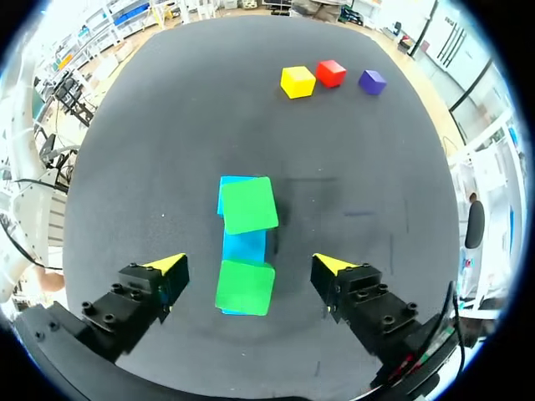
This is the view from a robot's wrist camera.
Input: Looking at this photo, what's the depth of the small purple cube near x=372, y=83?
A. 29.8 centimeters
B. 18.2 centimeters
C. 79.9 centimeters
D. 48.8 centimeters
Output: B.
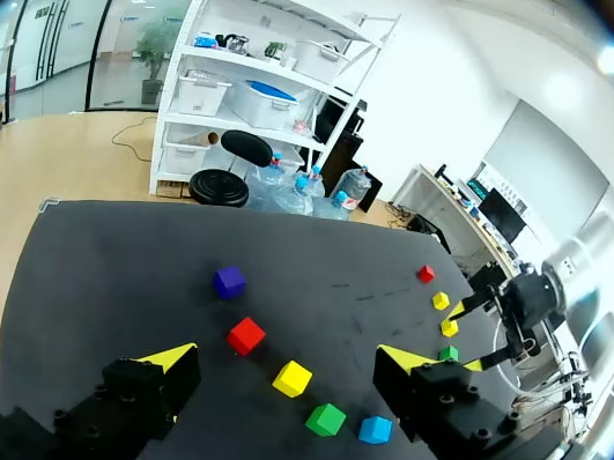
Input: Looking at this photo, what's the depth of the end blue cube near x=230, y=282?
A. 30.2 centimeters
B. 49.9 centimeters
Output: A.
